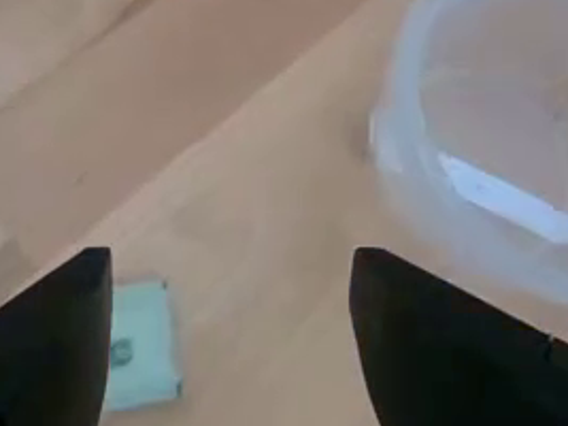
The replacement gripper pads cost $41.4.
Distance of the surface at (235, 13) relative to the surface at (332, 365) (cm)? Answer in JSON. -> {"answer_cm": 11.9}
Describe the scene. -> A blurry view looks down at a light brown wooden surface between two dark gripper fingers. A pale green squarish object sits at the lower left, partly hidden by the left finger. A translucent container with a rounded edge is at the upper right, cut off by the frame.
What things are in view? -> A pale green squarish object, a translucent round-edged container and two dark gripper fingers over a light brown wooden surface.
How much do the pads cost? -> $41.4
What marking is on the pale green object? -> A small dark round mark
